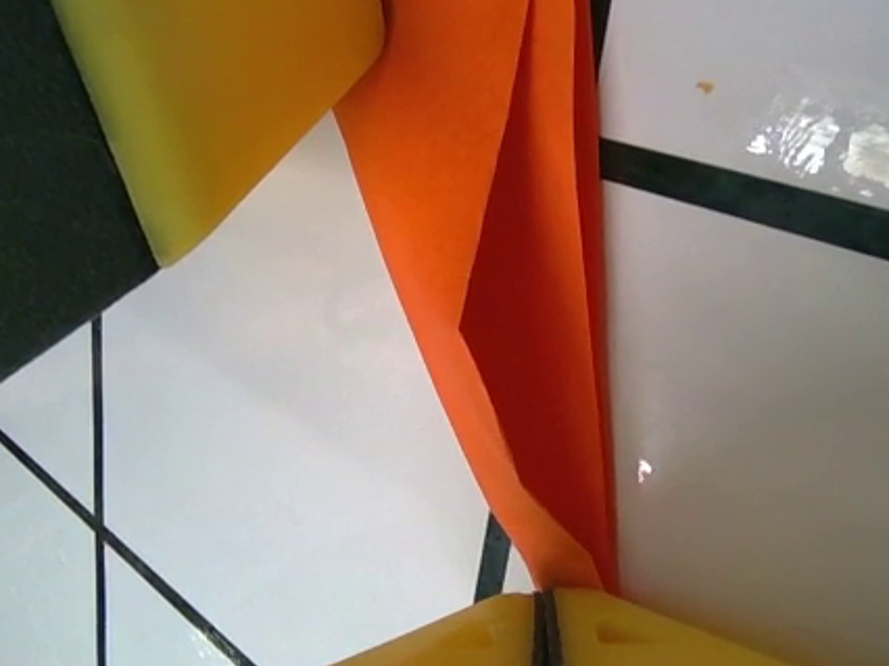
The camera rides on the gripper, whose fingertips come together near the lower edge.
The paper @ 491,136 sits 6 centimeters from the gripper's fingertips.
